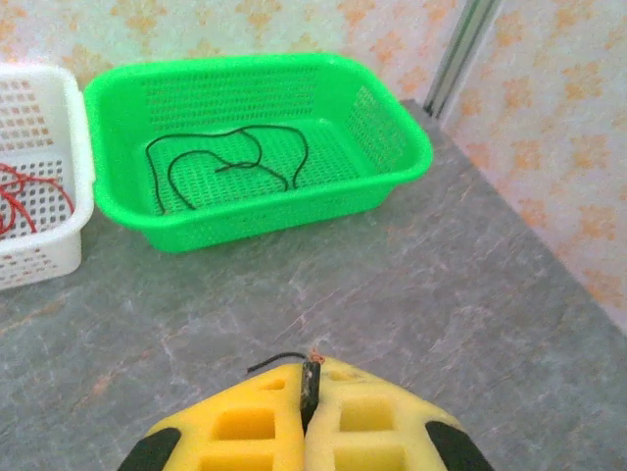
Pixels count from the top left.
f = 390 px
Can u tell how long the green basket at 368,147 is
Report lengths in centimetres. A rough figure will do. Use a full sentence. At its longest, the green basket at 368,147 measures roughly 37 cm.
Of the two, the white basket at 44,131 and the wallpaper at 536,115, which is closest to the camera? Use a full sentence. Depth-wise, of the white basket at 44,131 and the wallpaper at 536,115, the nearer is the white basket.
